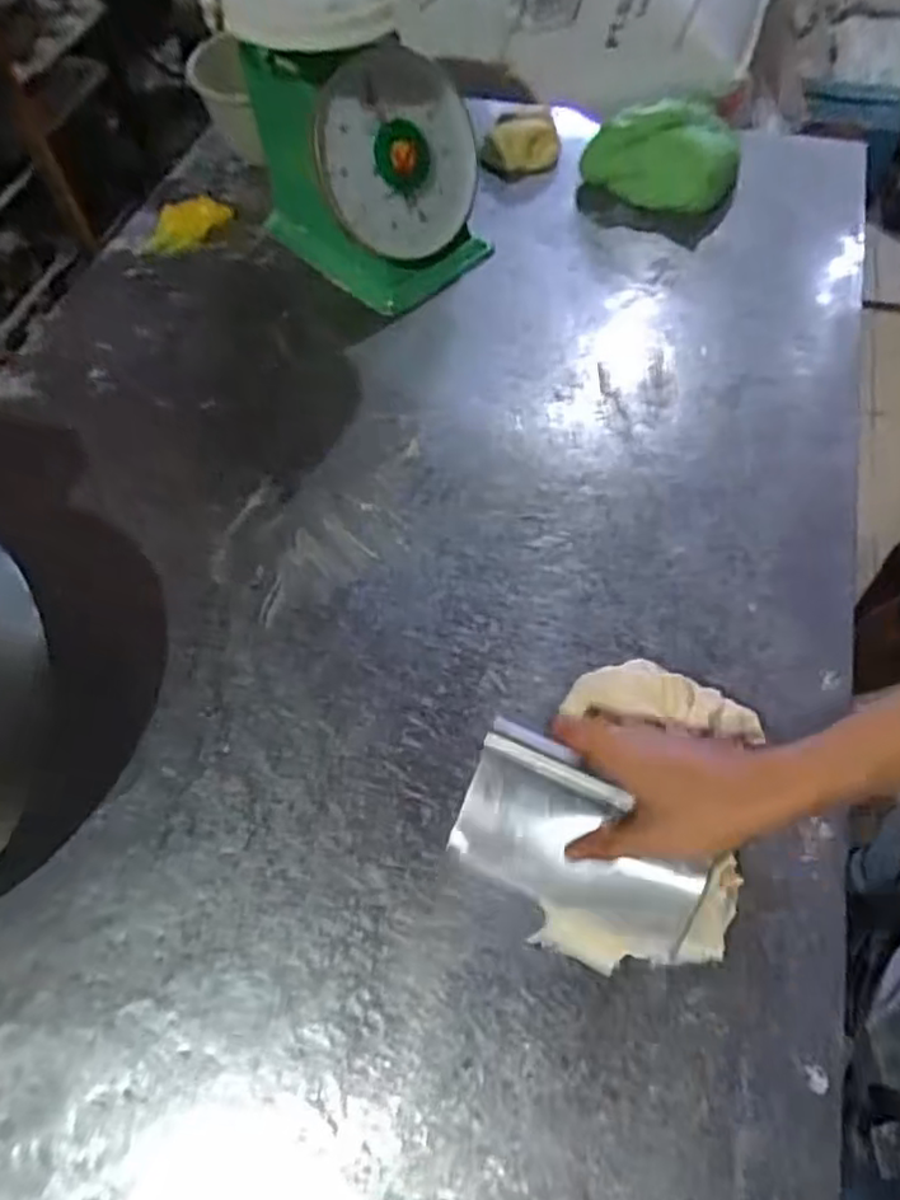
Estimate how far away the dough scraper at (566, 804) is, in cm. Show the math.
Edges: (474, 770), (688, 932)
True size ≈ 16.3 cm
Size in pixels = sqrt((688 - 474)^2 + (932 - 770)^2) = 268 px
Focal length ≈ 760 px
Distance from the camera = focal length * true size / size in pixels = 760 * 16.3 / 268 = 46.2 cm
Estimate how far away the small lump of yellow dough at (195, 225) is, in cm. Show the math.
Edges: (148, 239), (235, 215)
True size ≈ 10.5 cm
Size in pixels = sqrt((235 - 148)^2 + (239 - 215)^2) = 90 px
Distance from the camera = focal length * true size / size in pixels = 760 * 10.5 / 90 = 88.7 cm
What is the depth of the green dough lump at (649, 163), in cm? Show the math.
Edges: (581, 156), (739, 156)
True size ≈ 19.3 cm
Size in pixels = 739 - 581 = 158 px
Distance from the camera = focal length * true size / size in pixels = 760 * 19.3 / 158 = 92.8 cm
